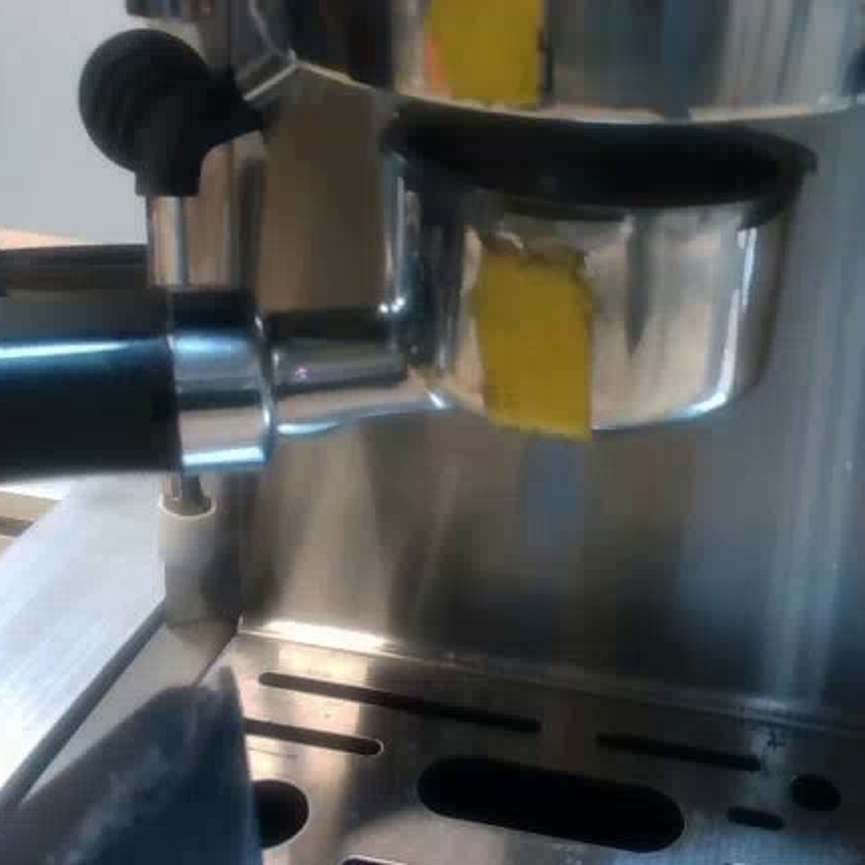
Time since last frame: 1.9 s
Operator: Identify whichever of the black knob at pixel (147, 101) and the yellow strip at pixel (528, 342) lies farther from the camera.
Robot: The black knob.
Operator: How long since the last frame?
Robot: It has been 1.9 s since the last frame.
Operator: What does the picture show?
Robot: A metal portafilter with a black handle and a yellow patch sits at an espresso machine, above a slotted metal drip tray.
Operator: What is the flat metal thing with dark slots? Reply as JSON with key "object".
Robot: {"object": "drip tray"}
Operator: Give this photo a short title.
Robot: Close-up of an espresso machine
Operator: What's the span of the yellow strip at pixel (528, 342) along its longest direction?
Robot: 2.5 centimeters.
Operator: I need the width of the yellow strip at pixel (528, 342).
Robot: 1.6 centimeters.
